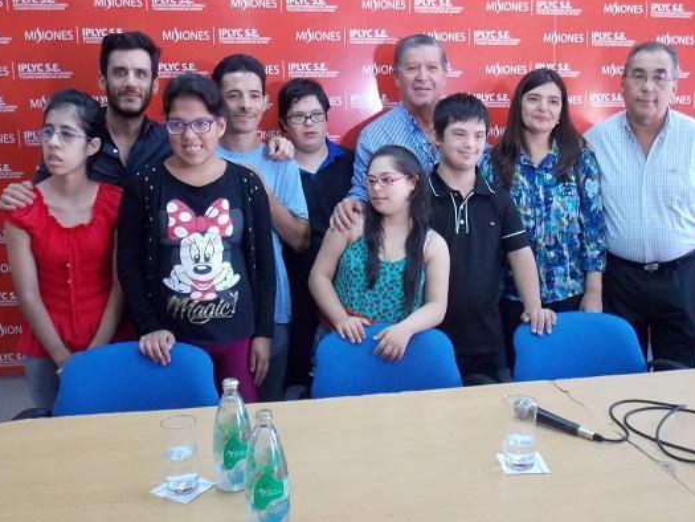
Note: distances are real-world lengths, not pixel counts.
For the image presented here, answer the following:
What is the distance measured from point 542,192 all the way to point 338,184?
0.87 m

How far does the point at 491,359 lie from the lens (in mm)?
2619

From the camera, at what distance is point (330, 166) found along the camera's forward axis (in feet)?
9.84

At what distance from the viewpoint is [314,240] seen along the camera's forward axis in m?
2.91

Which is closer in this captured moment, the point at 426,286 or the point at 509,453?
the point at 509,453

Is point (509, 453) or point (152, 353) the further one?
point (152, 353)

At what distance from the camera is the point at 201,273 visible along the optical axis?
2.28 meters

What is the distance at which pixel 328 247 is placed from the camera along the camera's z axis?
8.05ft

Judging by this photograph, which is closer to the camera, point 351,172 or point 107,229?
point 107,229

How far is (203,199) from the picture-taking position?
2296mm

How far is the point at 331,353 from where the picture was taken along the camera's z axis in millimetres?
2181

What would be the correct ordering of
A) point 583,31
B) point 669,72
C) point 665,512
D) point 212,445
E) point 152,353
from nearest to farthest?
point 665,512
point 212,445
point 152,353
point 669,72
point 583,31

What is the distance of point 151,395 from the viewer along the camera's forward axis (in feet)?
6.77

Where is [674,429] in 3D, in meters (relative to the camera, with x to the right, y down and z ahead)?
(0.81, 0.42, 1.64)

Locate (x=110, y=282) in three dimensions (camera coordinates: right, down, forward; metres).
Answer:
(-0.87, 0.08, 2.51)

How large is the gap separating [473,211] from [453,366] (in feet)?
2.24

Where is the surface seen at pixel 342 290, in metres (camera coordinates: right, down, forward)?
(-0.02, 0.11, 2.43)

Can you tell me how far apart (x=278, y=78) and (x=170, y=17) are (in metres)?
0.56

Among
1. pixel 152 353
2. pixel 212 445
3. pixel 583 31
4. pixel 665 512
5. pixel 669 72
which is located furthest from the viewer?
pixel 583 31

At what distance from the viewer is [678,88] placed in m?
3.58

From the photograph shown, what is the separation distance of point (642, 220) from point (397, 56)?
4.25 ft

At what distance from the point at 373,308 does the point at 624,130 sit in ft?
4.97

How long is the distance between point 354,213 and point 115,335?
1.00m
